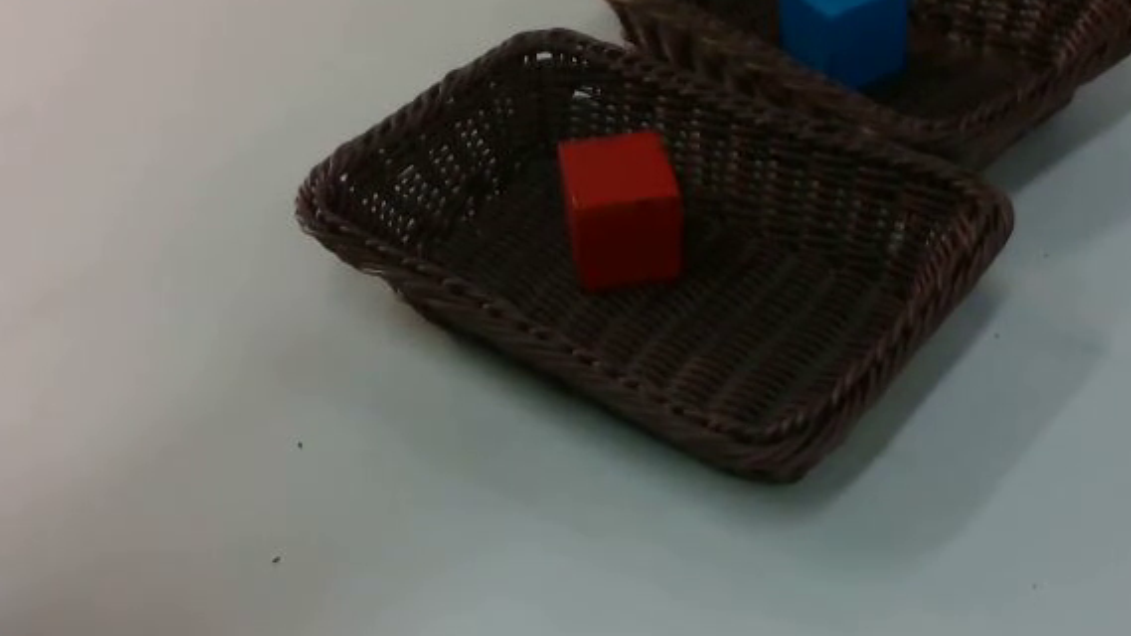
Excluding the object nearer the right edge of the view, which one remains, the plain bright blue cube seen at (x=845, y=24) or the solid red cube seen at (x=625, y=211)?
the solid red cube
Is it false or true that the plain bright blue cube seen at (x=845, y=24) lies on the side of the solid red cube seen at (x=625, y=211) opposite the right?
false
